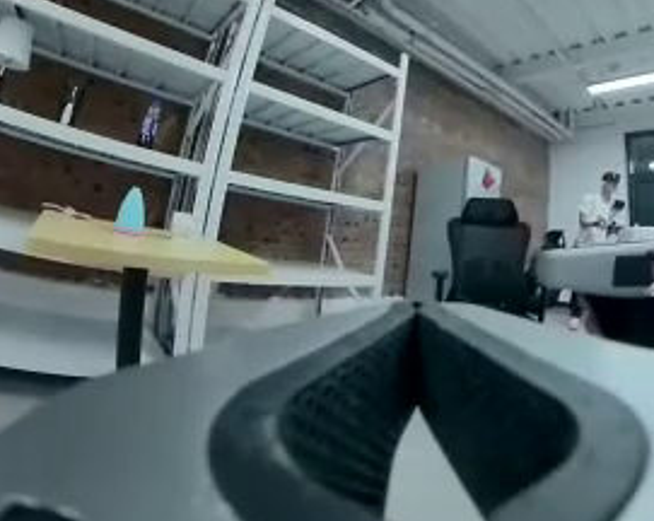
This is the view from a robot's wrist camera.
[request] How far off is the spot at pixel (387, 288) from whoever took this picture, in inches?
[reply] 118.4
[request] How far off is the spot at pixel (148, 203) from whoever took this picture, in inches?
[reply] 78.1
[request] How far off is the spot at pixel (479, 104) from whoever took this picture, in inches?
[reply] 137.4
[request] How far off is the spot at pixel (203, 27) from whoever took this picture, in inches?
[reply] 71.9
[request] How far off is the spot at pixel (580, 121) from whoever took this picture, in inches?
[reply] 162.3
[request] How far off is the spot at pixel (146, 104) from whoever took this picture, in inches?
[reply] 73.7
